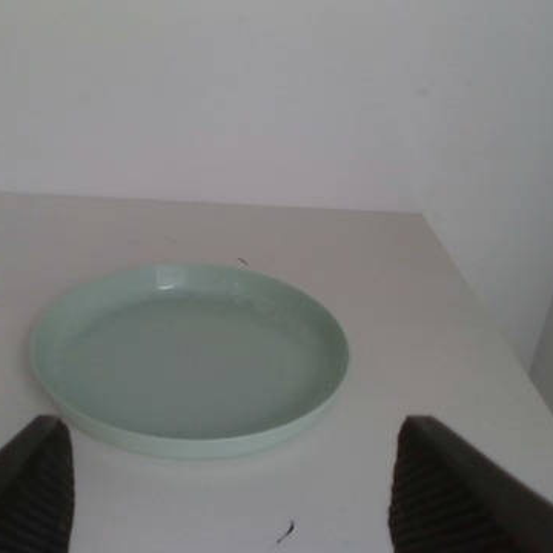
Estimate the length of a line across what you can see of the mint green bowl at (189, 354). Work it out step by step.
Physical size ~ 18.1 cm
Edge pixels: (33, 360), (347, 360)
Apparent size = 347 - 33 = 314 px
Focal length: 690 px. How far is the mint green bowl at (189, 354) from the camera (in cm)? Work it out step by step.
Distance from the camera = focal length * physical size / apparent size = 690 * 18.1 / 314 = 39.8 cm
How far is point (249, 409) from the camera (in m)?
0.39
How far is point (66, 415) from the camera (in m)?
0.36
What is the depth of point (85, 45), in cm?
58.5
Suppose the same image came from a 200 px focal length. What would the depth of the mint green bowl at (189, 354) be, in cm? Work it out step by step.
Distance from the camera = focal length * physical size / apparent size = 200 * 18.1 / 314 = 11.5 cm
